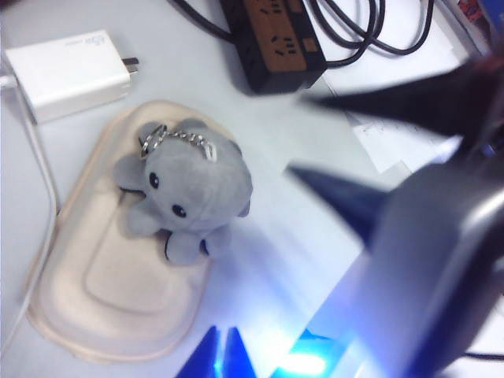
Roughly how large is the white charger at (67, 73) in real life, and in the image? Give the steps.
Real size ≈ 6.7 cm
Opposite edges: (20, 87), (120, 58)
Apparent size = √((120 - 20)² + (87 - 58)²) = 104 px
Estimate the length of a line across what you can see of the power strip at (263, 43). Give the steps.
Real size ≈ 7.5 cm
Opposite edges: (237, 53), (312, 26)
Apparent size = √((312 - 237)² + (53 - 26)²) = 80 px
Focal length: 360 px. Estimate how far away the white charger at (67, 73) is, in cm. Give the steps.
Depth = focal length · real size / apparent size = 360 · 6.7 / 104 = 23.2 cm
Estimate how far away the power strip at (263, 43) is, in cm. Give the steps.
Depth = focal length · real size / apparent size = 360 · 7.5 / 80 = 33.8 cm
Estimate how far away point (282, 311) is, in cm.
29.4
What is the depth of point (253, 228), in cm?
30.3
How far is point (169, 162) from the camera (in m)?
0.19
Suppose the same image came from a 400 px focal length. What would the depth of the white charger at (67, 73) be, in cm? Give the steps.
Depth = focal length · real size / apparent size = 400 · 6.7 / 104 = 25.8 cm
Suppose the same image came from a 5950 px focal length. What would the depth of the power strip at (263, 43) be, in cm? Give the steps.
Depth = focal length · real size / apparent size = 5950 · 7.5 / 80 = 557.8 cm
